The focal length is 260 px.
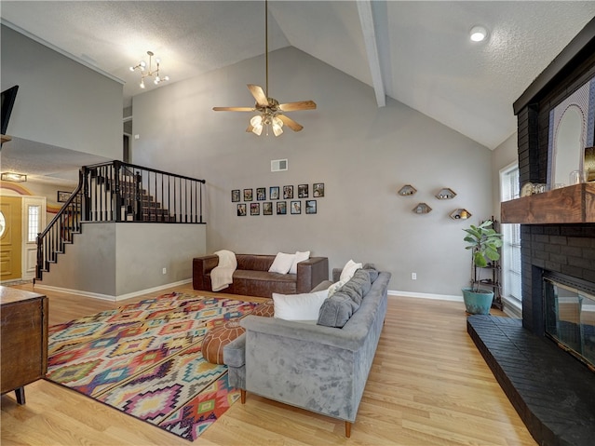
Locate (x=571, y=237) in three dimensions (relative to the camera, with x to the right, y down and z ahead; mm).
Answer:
(2252, 122, 2128)

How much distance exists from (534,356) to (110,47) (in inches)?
322

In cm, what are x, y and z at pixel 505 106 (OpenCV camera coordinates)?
(248, -139, 309)

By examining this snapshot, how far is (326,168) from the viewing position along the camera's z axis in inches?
217

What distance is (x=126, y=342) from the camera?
3.00m

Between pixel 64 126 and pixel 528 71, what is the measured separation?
6.74 m

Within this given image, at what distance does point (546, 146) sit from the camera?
2.56 metres

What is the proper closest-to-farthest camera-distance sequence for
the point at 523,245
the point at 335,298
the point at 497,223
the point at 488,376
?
1. the point at 335,298
2. the point at 488,376
3. the point at 523,245
4. the point at 497,223

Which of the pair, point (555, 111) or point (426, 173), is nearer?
point (555, 111)

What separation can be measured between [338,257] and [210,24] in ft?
17.2

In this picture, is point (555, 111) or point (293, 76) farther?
point (293, 76)

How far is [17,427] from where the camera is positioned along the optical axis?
172 centimetres

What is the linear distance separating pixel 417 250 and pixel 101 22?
704 centimetres

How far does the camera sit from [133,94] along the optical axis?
25.7ft

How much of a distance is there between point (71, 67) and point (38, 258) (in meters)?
4.25

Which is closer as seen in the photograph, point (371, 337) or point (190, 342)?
point (371, 337)

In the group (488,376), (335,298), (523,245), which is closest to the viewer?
(335,298)

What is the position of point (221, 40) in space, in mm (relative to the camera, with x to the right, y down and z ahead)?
(-1637, -3906, 5540)

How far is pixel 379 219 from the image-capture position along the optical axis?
16.7 feet

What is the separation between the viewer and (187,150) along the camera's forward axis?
23.0ft

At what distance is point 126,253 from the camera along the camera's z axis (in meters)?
4.91

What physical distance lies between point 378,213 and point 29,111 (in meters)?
6.24

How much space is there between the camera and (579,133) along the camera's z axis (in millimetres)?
2015
